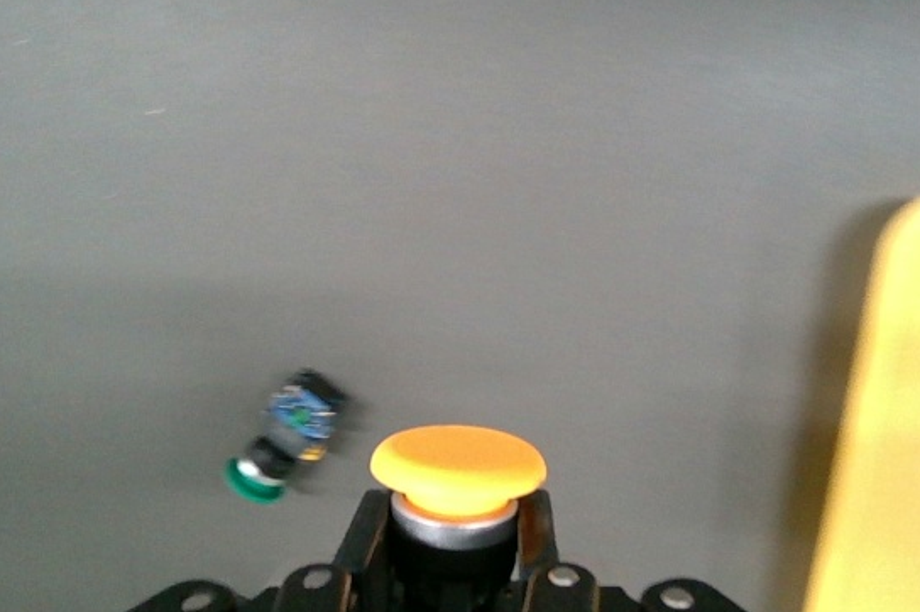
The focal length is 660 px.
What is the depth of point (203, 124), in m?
0.375
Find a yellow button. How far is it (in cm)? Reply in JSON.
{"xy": [459, 472], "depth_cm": 14.0}
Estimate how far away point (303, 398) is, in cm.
38.1
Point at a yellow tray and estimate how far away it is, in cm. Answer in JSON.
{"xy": [914, 592], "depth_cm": 40.9}
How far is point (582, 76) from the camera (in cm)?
35.6
